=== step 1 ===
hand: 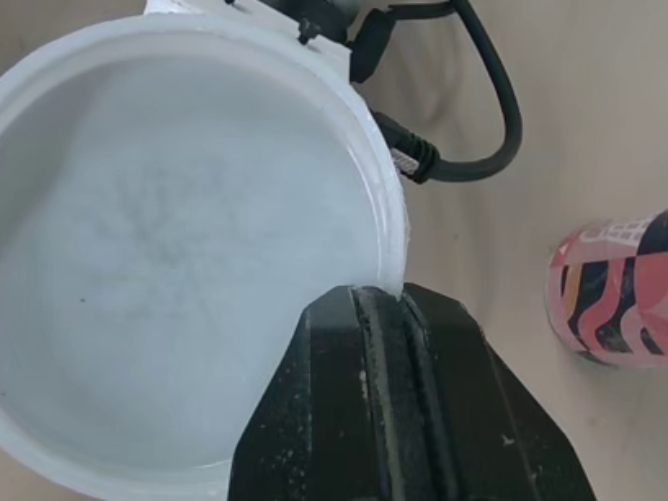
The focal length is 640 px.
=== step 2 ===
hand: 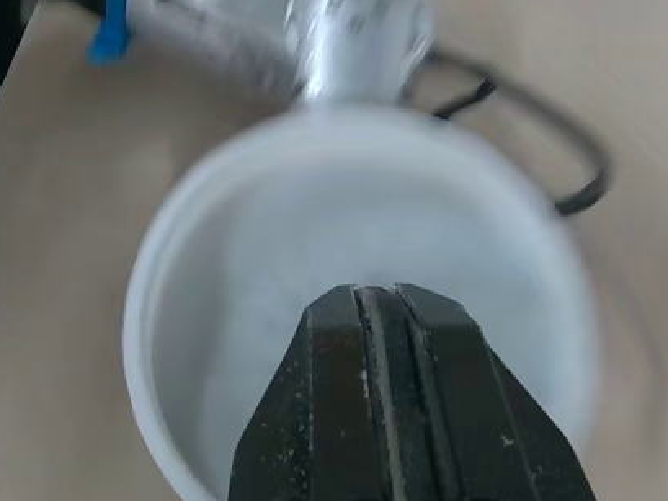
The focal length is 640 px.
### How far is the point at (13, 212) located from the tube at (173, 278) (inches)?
7.5 in

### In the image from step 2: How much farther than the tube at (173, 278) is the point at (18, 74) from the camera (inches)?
7.2 in

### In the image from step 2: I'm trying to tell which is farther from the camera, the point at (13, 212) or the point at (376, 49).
The point at (13, 212)

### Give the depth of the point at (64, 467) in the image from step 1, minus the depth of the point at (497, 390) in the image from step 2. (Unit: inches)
1.0 in

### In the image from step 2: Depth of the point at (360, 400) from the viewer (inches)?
2.5 in

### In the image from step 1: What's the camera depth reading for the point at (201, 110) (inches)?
4.1 in

